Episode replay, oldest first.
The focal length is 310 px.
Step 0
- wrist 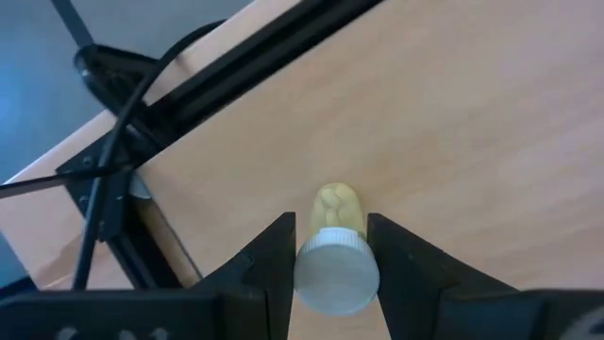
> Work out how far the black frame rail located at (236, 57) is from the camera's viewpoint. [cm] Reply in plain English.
18.1 cm.
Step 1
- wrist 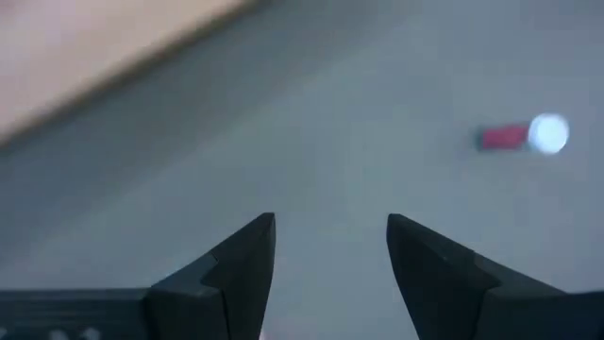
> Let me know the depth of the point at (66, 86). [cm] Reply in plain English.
17.3 cm.
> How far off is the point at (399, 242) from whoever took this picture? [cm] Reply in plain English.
I'd say 9.4 cm.
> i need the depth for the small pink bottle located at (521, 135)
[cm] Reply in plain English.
Depth: 23.4 cm.
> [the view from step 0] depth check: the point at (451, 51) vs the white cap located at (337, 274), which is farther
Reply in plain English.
Looks like the point at (451, 51).
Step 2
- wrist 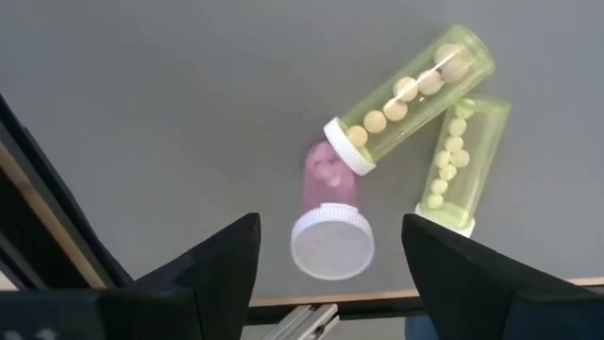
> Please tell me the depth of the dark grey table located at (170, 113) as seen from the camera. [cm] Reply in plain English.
It's about 14.5 cm away.
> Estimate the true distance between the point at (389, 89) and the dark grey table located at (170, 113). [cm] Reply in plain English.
Around 10.1 cm.
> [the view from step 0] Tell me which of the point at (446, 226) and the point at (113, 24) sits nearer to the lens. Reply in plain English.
The point at (446, 226), by the look of it.
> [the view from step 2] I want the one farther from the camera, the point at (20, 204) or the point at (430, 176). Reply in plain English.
Probably the point at (20, 204).
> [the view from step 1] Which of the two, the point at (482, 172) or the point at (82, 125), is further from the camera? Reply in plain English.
The farther one is the point at (482, 172).
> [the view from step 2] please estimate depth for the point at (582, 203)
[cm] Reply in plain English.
16.4 cm from the camera.
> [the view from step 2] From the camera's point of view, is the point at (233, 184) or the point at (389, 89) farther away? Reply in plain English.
The point at (233, 184) sits farther back.
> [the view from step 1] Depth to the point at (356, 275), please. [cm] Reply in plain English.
27.2 cm.
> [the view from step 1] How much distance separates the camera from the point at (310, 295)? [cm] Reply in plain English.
The point at (310, 295) sits about 26.5 cm away.
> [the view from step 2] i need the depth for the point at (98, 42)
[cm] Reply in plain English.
Around 12.9 cm.
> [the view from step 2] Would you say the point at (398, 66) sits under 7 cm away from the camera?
No
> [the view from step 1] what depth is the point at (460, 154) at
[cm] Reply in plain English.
Around 28.3 cm.
